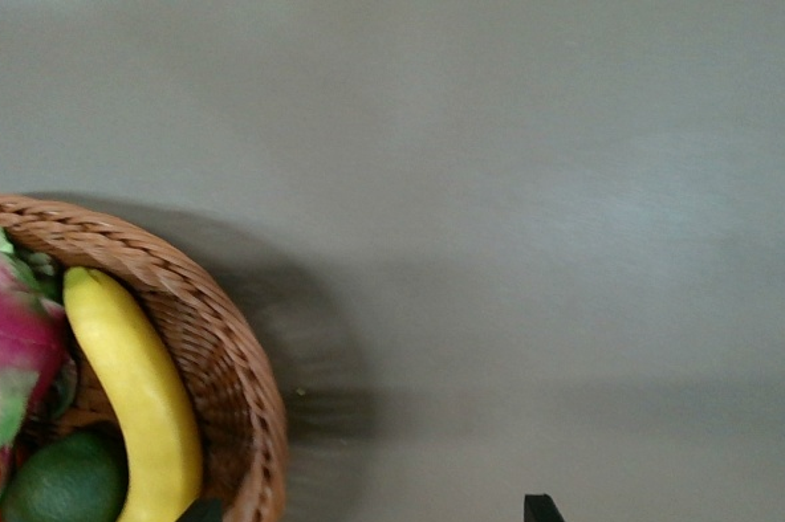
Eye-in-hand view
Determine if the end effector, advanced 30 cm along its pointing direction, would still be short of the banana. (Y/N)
N
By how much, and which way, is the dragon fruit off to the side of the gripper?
18.9 cm left
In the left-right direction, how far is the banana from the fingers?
14.4 cm left
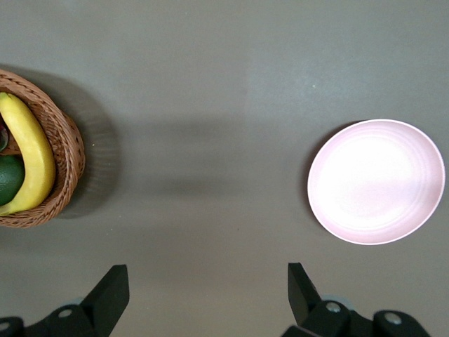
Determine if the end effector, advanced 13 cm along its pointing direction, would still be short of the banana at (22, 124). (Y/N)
Y
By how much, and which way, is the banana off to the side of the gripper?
30.0 cm left
